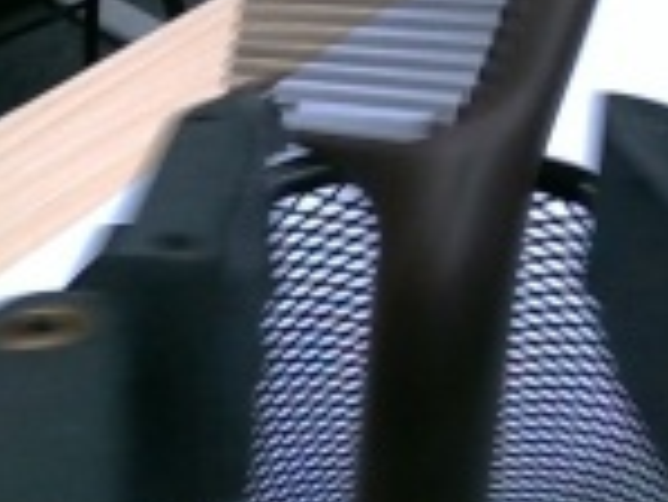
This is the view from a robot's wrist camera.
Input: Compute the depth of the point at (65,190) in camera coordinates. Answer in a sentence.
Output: That's 301 mm.
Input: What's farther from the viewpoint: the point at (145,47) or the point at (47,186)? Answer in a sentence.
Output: I'd go with the point at (145,47).
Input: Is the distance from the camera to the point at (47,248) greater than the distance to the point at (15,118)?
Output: no
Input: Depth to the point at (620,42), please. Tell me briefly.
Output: Roughly 322 mm.
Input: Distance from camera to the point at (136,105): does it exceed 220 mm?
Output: yes
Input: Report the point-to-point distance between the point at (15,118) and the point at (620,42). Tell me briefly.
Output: Close to 221 mm.
